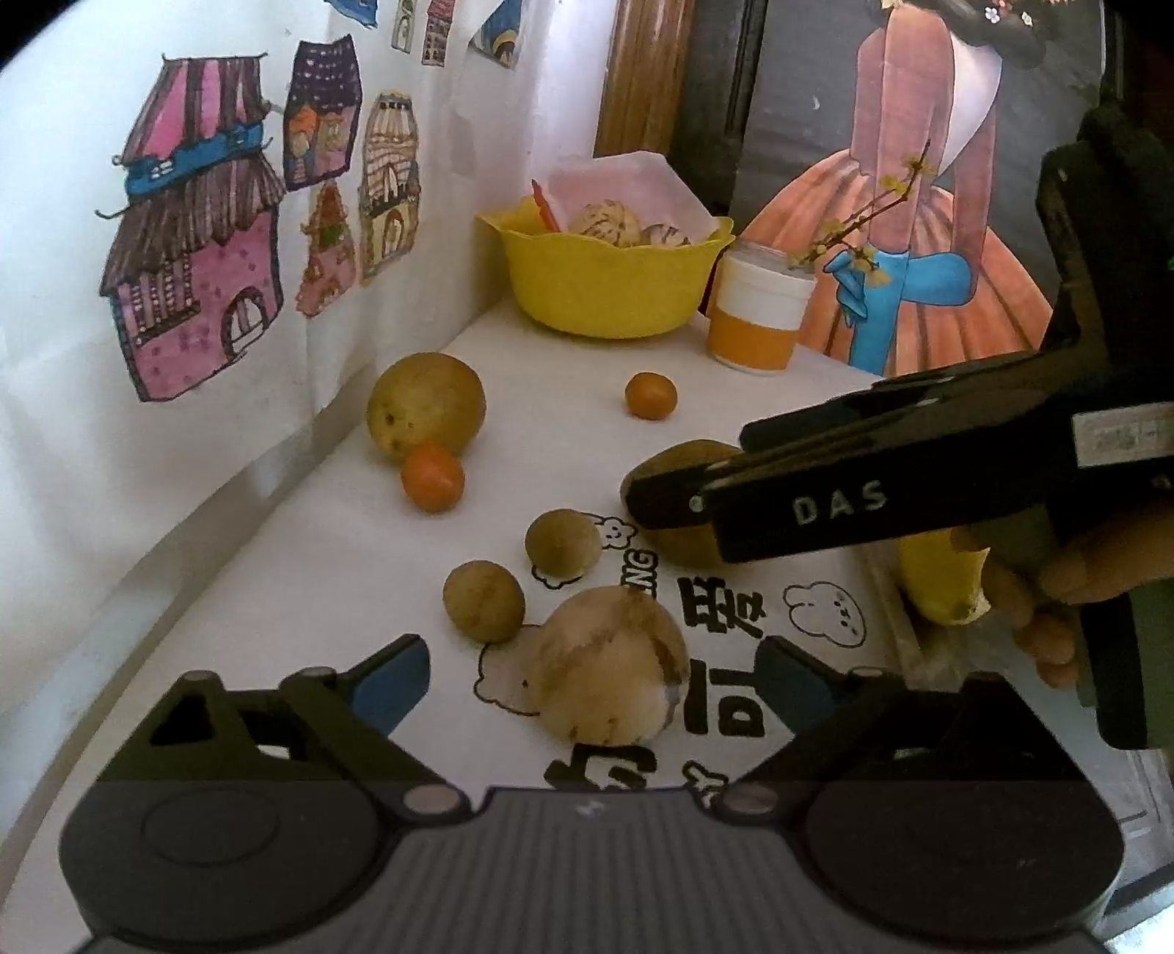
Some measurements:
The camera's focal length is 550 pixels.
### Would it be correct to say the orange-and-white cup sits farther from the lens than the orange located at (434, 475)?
yes

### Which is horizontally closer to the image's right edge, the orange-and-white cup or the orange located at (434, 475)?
the orange-and-white cup

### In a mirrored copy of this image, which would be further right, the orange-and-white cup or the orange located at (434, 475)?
the orange

